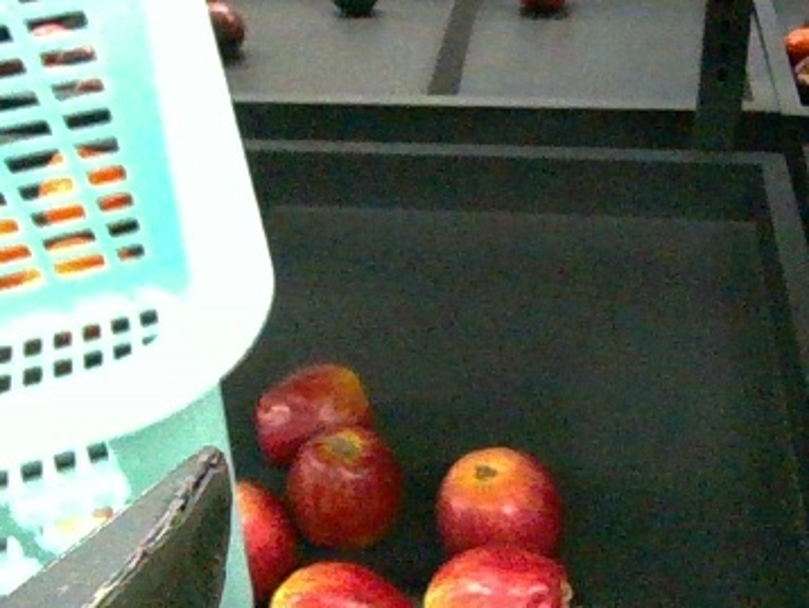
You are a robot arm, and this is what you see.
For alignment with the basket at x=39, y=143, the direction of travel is left.
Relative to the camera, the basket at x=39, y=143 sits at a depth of 40.9 cm.
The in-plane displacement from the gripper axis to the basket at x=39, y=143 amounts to 23.1 cm to the left and 7.9 cm down.
